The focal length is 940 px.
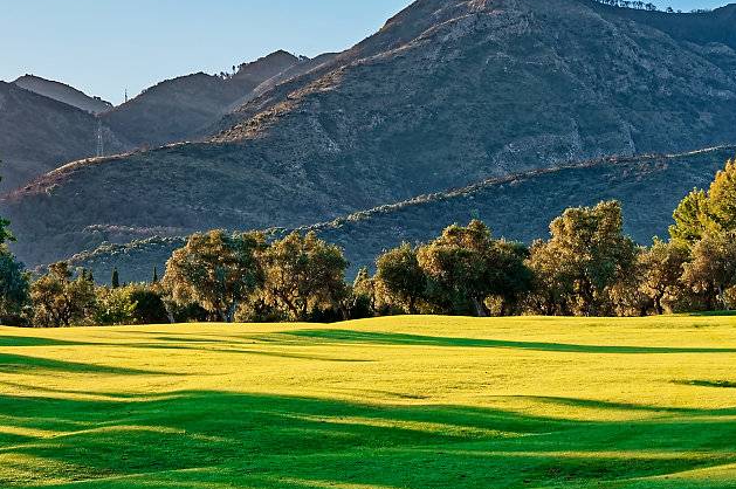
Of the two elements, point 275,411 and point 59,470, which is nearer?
point 59,470

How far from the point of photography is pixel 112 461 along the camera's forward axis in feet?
57.8

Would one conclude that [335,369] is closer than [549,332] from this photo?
Yes

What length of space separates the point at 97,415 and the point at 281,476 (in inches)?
288

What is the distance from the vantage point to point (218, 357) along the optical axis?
1305 inches

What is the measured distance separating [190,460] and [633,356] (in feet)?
66.1

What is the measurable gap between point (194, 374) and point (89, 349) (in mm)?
9523

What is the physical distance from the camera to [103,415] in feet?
70.9

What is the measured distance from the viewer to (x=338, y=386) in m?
24.8

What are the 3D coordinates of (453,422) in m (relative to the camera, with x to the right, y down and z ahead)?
(1.87, 3.92, 20.53)

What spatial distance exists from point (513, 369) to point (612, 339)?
15.4m

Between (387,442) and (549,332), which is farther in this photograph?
(549,332)

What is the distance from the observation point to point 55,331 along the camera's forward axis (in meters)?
49.7

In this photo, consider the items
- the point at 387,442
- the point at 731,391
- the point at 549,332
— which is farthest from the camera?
the point at 549,332

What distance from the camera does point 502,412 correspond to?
70.7 ft

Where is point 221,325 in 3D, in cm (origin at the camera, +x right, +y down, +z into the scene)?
(-869, 484, 5525)

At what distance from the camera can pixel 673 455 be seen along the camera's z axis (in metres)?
16.7

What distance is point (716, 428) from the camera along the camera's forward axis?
18.9 m

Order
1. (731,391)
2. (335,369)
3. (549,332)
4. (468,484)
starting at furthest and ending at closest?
1. (549,332)
2. (335,369)
3. (731,391)
4. (468,484)

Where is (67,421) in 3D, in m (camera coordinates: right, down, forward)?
(-6.82, 4.02, 20.93)

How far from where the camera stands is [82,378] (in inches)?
1097

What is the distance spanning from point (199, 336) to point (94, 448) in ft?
90.9

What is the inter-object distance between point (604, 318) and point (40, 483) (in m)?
43.9
